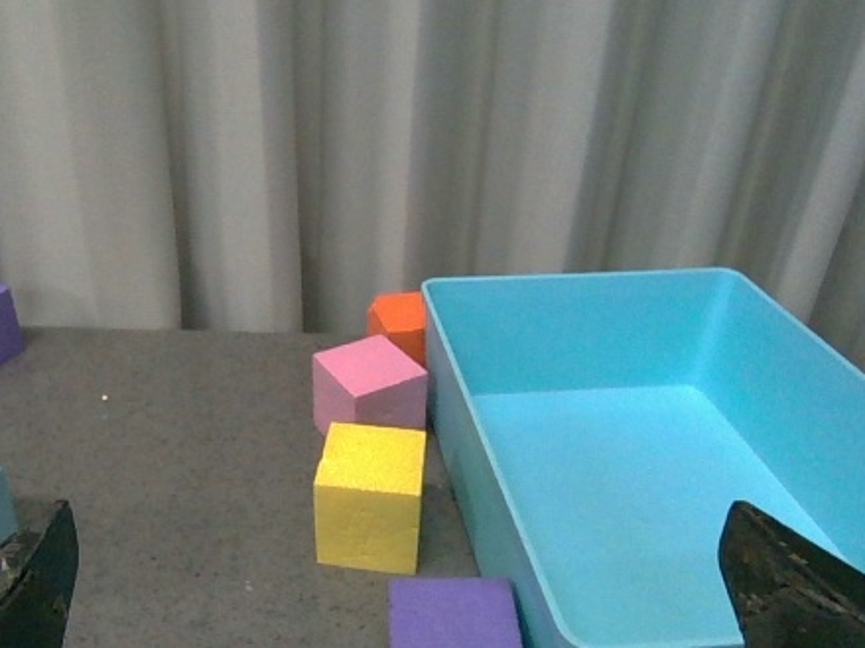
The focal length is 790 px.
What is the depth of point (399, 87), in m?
0.615
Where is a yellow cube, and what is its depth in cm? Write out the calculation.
Location: (367, 485)
Edges: (362, 568), (373, 426)
Apparent span = √((373 - 362)² + (568 - 426)²) = 142 px
Actual span ≈ 8.2 cm
Depth = focal length × actual span / apparent span = 790 × 8.2 / 142 = 45.6 cm
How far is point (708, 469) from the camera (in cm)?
52.9
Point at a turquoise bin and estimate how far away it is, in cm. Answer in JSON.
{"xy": [613, 406], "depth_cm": 59.5}
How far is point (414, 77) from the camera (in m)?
0.607
